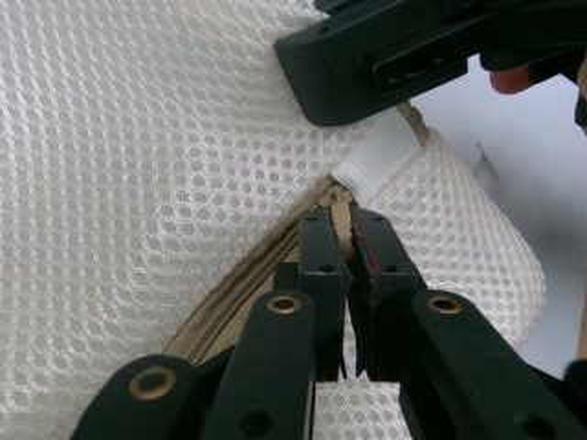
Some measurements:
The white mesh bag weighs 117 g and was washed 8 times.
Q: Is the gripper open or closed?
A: Closed on the zipper pull
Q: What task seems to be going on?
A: Working a mesh bag's zipper
Q: the spot near x=233, y=303 further from lens than the spot at x=578, y=310
Write 1 for yes and 0 for no.
A: 0
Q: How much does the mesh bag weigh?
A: The mesh bag weighs 117 g.
Q: How far off is the spot at x=483, y=338 from whoever took this picture?
A: 57 millimetres
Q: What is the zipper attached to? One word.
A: Bag
